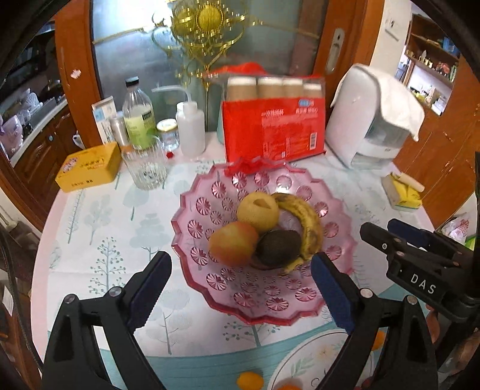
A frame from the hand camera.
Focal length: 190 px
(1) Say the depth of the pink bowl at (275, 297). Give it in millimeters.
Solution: That's 222 millimeters.
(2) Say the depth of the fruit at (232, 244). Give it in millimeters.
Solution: That's 226 millimeters.
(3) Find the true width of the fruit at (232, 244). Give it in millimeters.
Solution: 60 millimeters wide.
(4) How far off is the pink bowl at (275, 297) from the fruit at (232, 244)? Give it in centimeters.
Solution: Around 9.4 centimeters, point to point.
